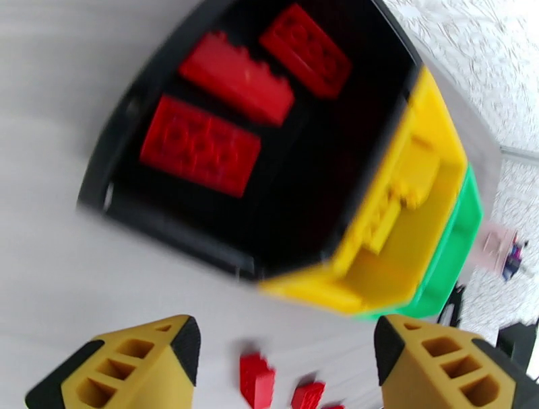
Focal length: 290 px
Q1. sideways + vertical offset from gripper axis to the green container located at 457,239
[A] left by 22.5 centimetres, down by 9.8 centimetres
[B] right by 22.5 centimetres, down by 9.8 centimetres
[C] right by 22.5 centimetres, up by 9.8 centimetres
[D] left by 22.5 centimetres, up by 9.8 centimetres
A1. B

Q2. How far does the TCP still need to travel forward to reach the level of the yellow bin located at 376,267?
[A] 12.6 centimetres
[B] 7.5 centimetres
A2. A

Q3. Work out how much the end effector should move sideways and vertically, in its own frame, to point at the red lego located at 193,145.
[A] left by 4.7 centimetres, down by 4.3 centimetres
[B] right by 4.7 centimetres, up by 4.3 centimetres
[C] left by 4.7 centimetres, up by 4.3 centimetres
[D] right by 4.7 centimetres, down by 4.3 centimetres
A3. C

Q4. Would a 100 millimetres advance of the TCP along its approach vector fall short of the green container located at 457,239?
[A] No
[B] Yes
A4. B

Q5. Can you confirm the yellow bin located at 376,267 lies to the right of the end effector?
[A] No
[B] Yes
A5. B

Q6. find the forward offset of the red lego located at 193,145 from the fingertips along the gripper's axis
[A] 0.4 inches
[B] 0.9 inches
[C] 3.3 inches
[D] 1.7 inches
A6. C

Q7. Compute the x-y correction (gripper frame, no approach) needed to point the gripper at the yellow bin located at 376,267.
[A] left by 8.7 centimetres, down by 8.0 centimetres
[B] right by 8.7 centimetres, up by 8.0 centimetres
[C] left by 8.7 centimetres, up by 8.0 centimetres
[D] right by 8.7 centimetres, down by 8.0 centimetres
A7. D

